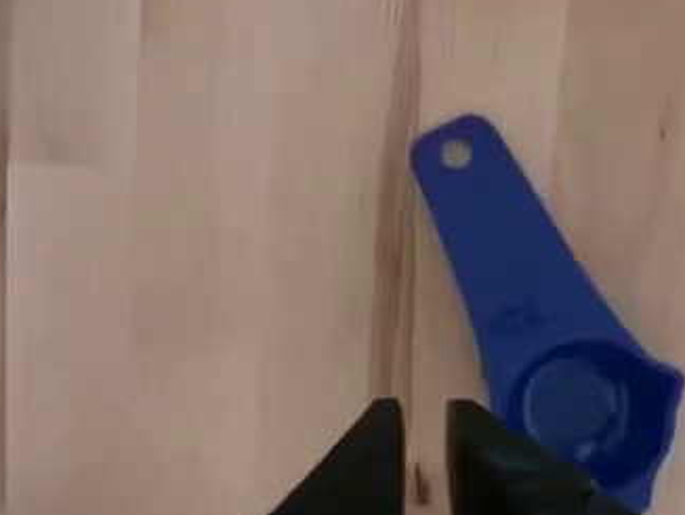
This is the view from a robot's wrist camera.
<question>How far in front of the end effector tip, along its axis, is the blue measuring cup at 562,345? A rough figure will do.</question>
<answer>around 9 centimeters</answer>
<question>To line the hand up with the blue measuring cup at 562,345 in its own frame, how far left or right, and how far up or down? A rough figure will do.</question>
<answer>right 5 centimeters, down 3 centimeters</answer>
